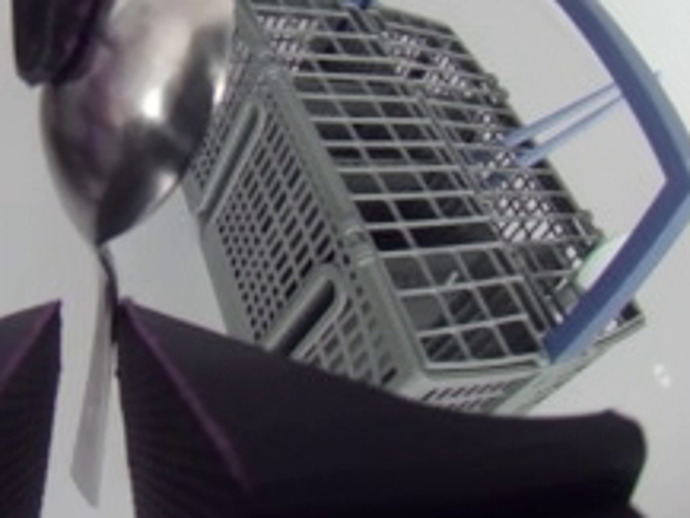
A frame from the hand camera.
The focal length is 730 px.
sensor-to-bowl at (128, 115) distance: 0.076 m
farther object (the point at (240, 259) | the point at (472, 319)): The point at (240, 259)
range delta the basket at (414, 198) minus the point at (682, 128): 0.059 m
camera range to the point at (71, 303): 0.329 m
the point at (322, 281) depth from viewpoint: 0.292 m
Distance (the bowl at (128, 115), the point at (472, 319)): 0.208 m
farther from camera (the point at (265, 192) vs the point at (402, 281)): The point at (265, 192)
